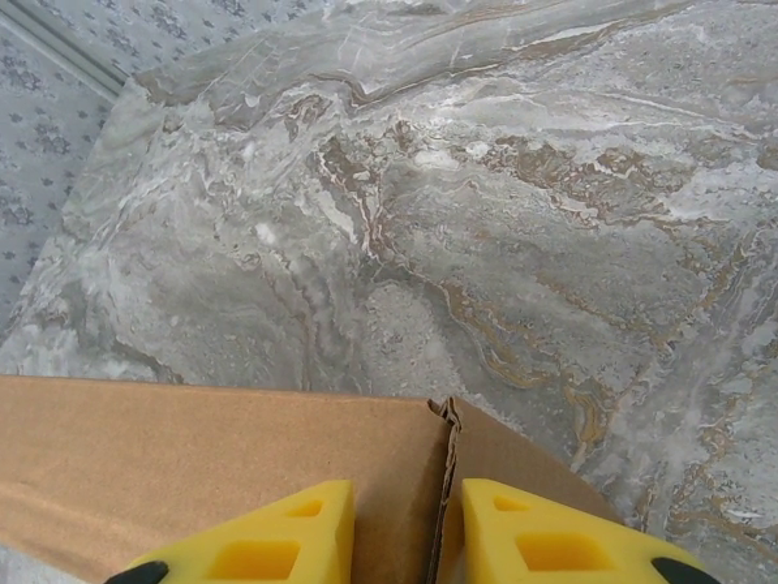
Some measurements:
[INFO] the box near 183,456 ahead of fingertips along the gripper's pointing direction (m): 0.029
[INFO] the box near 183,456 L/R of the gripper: left
